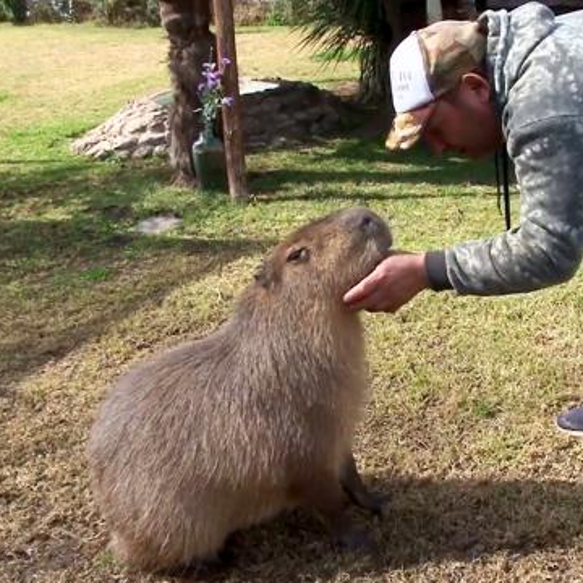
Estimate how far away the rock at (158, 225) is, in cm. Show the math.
Endpoints: (134, 226), (182, 222)
True size ≈ 33.1 cm
Apparent size = √((182 - 134)² + (226 - 222)²) = 48 px
Focal length ≈ 870 px
Distance from the camera = focal length · true size / apparent size = 870 · 33.1 / 48 = 599.9 cm
